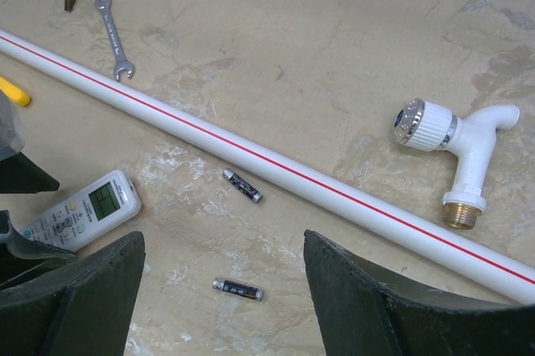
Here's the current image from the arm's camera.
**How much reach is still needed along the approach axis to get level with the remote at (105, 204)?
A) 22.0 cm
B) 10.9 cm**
B) 10.9 cm

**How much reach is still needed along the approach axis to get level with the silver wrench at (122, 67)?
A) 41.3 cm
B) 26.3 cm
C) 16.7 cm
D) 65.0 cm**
B) 26.3 cm

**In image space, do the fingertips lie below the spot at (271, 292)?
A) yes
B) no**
B) no

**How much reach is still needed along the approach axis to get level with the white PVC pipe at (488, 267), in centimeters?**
2.4 cm

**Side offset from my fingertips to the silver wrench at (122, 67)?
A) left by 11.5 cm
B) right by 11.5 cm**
A) left by 11.5 cm

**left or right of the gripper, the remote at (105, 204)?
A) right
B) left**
B) left

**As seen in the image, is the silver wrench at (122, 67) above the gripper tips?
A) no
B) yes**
B) yes

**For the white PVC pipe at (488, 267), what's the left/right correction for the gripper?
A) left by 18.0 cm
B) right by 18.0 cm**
B) right by 18.0 cm

